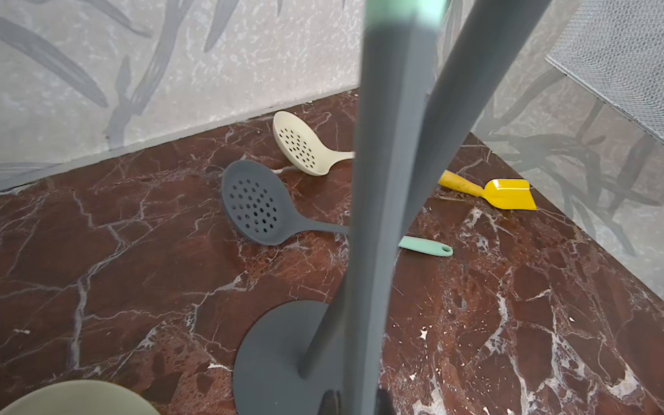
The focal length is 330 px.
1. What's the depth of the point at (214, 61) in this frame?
The camera is 19.1 in from the point at (214, 61).
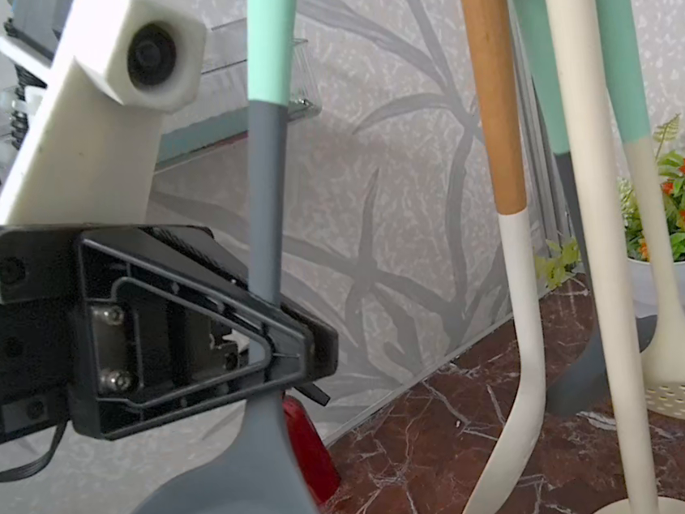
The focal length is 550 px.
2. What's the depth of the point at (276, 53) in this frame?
The camera is 7.0 in from the point at (276, 53).
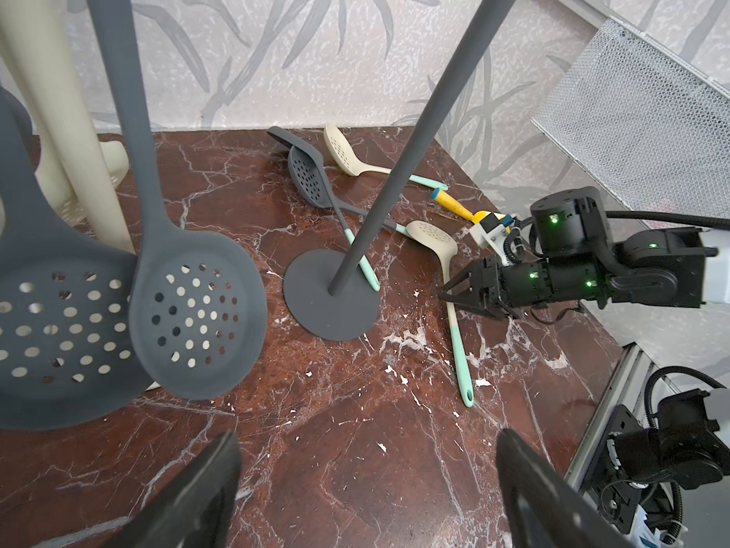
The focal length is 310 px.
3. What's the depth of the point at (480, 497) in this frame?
The camera is 14.2 in from the point at (480, 497).
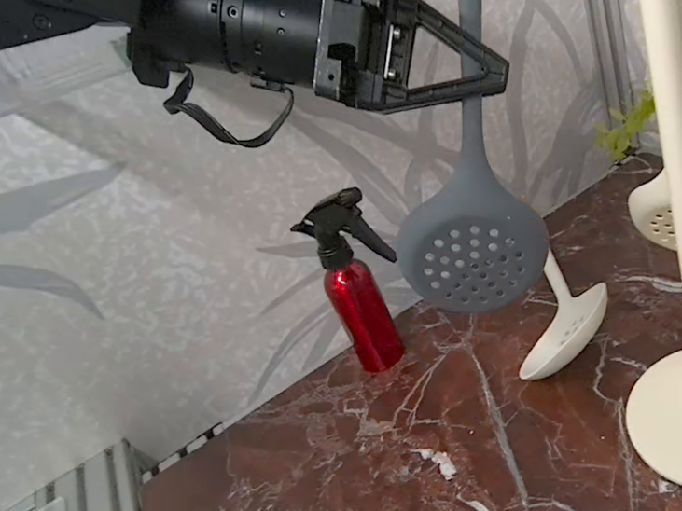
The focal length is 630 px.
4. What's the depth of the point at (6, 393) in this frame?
The camera is 28.0 in from the point at (6, 393).
